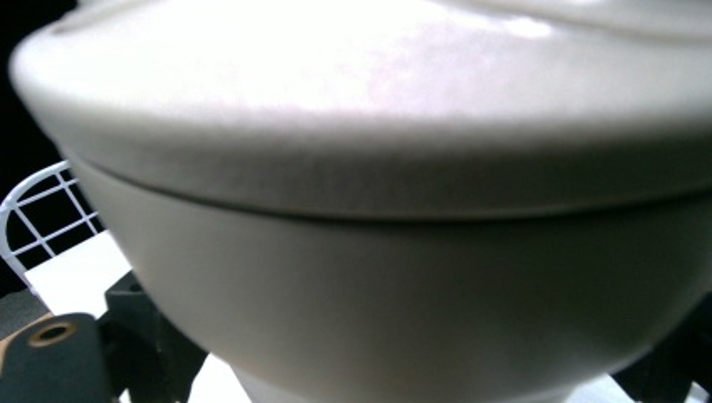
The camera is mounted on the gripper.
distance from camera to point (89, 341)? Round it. Looks like 7 cm.
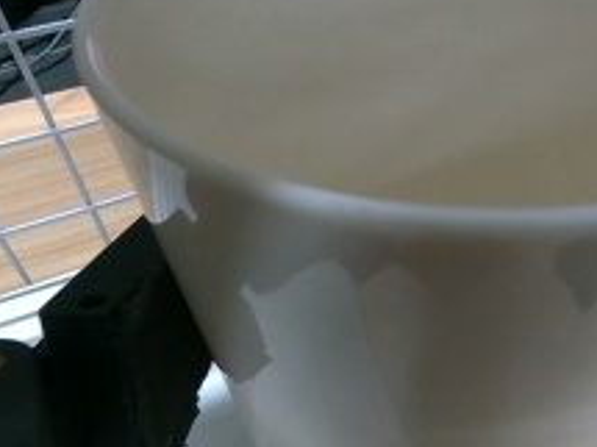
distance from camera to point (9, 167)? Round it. Looks like 26 cm.
